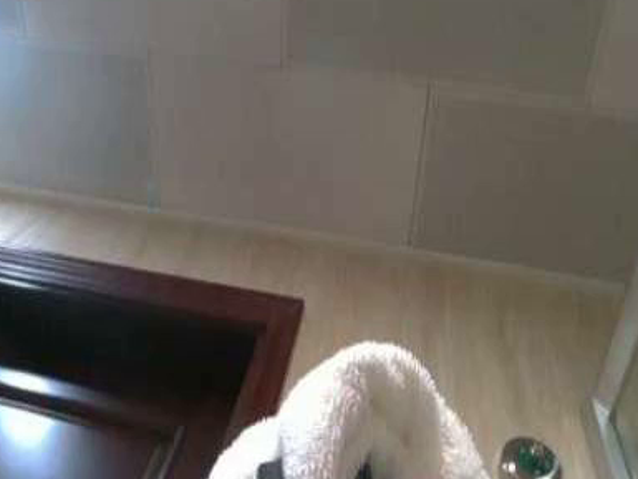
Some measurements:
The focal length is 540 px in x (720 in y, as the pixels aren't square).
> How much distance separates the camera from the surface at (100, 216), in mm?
1298 millimetres.
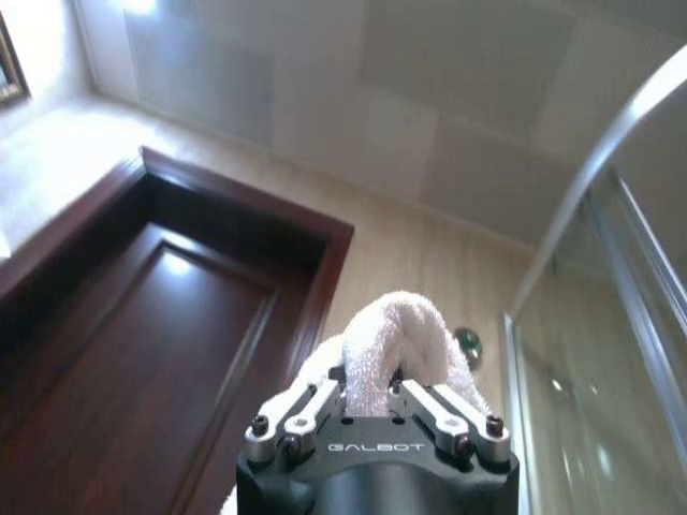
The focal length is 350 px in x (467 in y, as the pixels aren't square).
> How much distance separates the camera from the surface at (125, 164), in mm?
1203 millimetres.
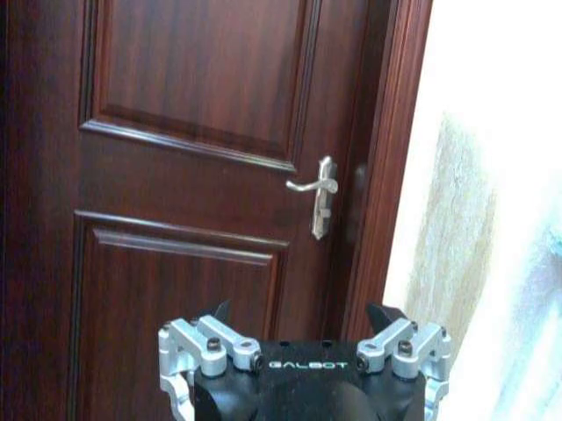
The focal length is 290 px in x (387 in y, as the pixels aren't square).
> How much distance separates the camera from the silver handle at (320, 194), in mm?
653 millimetres.
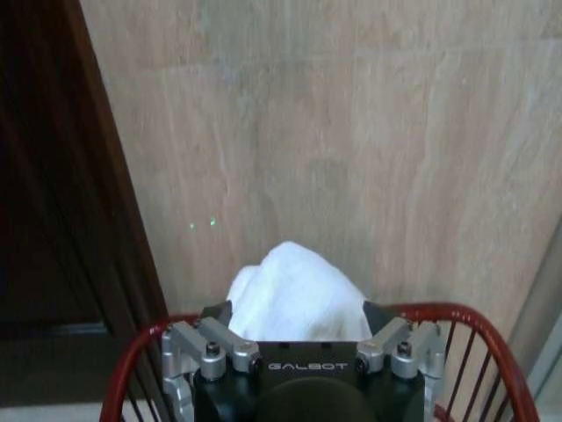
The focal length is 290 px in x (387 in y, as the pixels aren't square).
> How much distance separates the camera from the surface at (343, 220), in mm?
319 millimetres.
